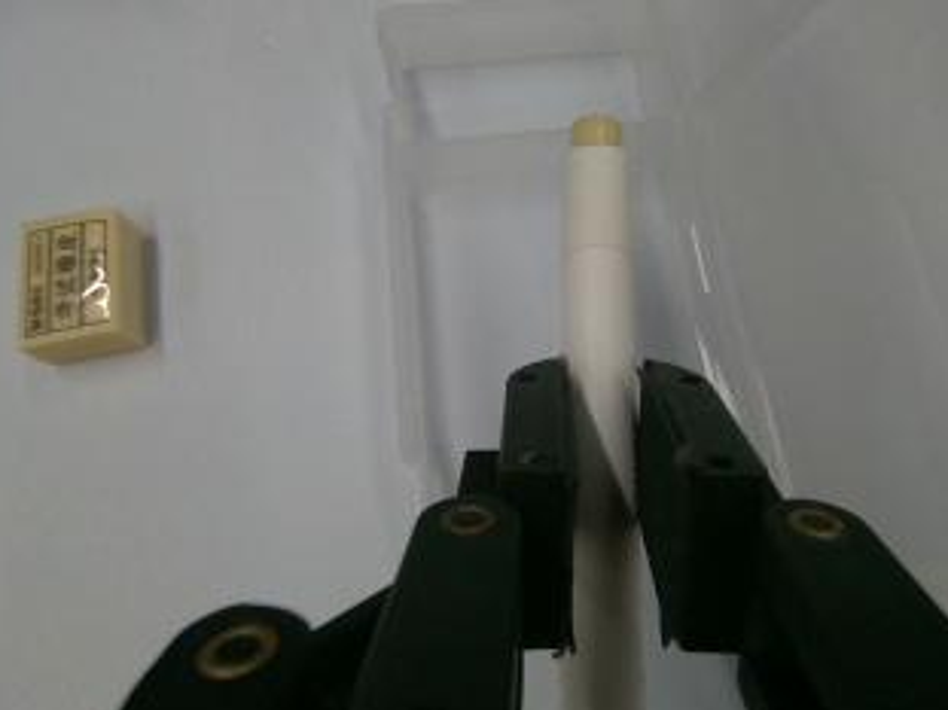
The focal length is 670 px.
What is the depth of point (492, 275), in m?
0.166
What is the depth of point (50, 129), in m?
0.179
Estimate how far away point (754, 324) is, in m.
0.162
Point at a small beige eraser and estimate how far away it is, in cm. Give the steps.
Pixel: (80, 248)
Opposite edges: (82, 214), (82, 358)
Span in pixels = 358 - 214 = 144 px
Real span ≈ 3.4 cm
Depth = focal length · real span / span in pixels = 670 · 3.4 / 144 = 15.8 cm
